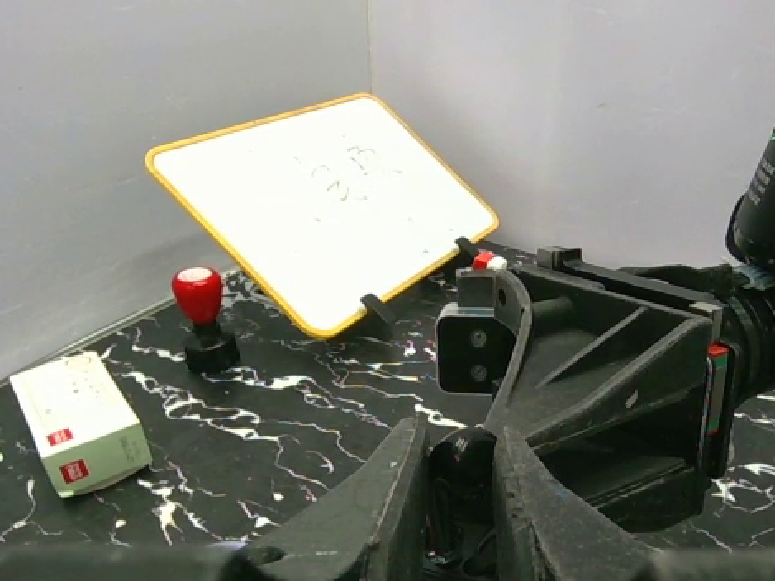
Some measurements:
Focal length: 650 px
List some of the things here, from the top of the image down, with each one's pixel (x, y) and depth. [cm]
whiteboard with yellow frame: [329, 207]; 58.0 cm
white box: [86, 436]; 38.0 cm

